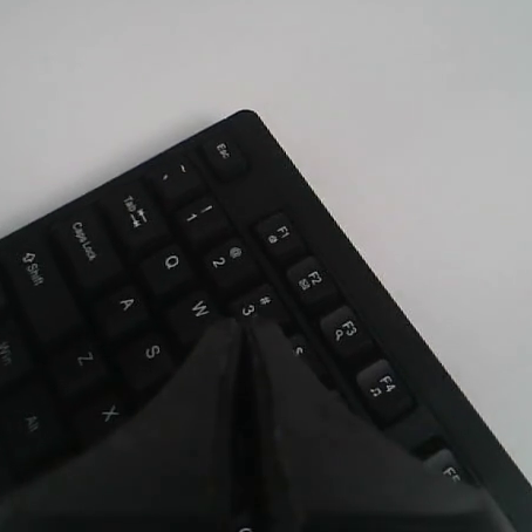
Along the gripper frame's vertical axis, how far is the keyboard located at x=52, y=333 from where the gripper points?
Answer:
Down 0.9 in.
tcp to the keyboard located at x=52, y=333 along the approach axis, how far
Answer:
~2.5 in.
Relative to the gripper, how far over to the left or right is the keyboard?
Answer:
Left 2.3 in.
